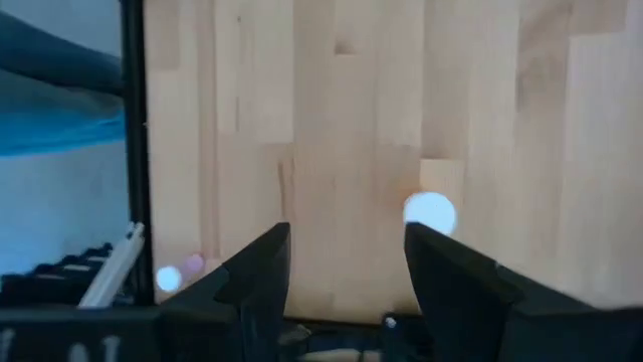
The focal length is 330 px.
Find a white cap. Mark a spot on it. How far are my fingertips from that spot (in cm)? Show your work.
Where the fingertips would meet: at (351, 232), depth ~ 10.9 cm
White cap: at (429, 209), depth ~ 28.6 cm
Ahead = object depth - fingertip depth = 28.6 - 10.9 = 17.7 cm
Right of the fingertips ~ 8.6 cm
Down from the fingertips ~ 1.0 cm
Total distance = sqrt(ahead**2 + right**2 + down**2) = sqrt(17.7**2 + 8.6**2 + 1.0**2) = 19.7 cm
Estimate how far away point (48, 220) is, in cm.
142.4
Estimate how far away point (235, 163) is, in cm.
38.8
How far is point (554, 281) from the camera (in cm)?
33.7
